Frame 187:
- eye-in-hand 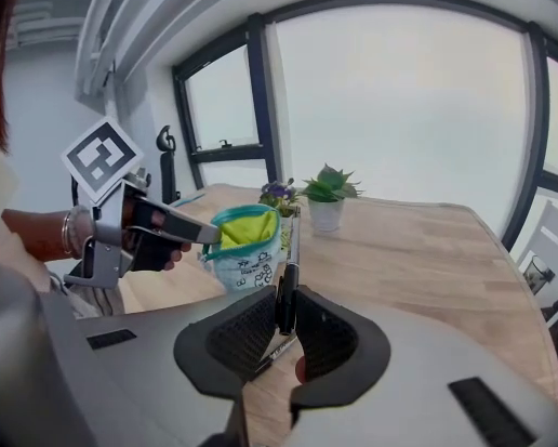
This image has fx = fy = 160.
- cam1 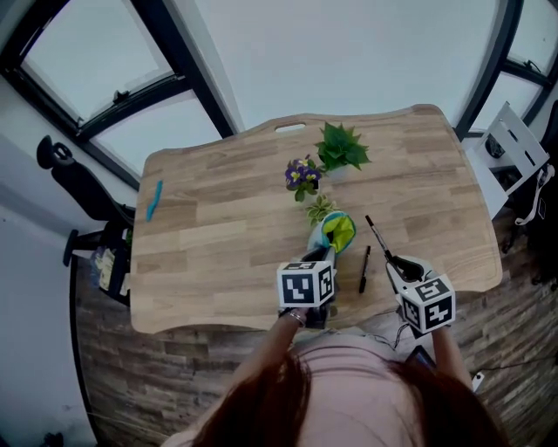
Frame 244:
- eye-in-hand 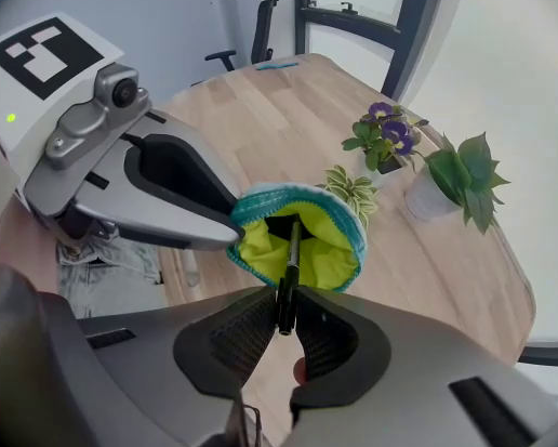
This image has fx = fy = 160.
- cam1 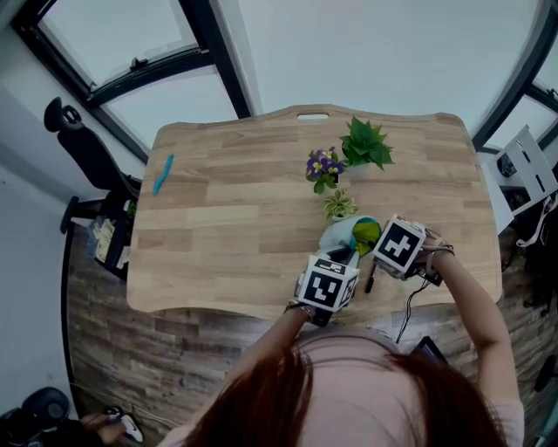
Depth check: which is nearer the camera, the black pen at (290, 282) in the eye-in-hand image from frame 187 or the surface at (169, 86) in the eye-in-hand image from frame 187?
The black pen at (290, 282) in the eye-in-hand image from frame 187, by the look of it.
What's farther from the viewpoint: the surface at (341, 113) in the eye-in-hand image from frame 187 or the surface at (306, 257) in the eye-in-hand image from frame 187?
the surface at (341, 113) in the eye-in-hand image from frame 187
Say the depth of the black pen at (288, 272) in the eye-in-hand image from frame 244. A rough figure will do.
12cm, roughly.
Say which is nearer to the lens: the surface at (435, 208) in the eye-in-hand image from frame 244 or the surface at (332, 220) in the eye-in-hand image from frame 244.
The surface at (332, 220) in the eye-in-hand image from frame 244 is nearer the lens.
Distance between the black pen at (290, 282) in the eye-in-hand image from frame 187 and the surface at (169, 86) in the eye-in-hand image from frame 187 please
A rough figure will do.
Best guess: 183cm.
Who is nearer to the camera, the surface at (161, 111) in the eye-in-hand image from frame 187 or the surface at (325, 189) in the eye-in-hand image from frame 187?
The surface at (325, 189) in the eye-in-hand image from frame 187 is nearer the lens.
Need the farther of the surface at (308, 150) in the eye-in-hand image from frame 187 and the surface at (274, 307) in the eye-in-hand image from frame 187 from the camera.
The surface at (308, 150) in the eye-in-hand image from frame 187 is the more distant one.
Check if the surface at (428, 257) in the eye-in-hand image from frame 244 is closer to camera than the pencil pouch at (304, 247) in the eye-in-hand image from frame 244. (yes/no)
No
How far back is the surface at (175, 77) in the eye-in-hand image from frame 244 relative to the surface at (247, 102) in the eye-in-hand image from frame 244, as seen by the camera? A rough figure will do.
Around 68cm, I think.
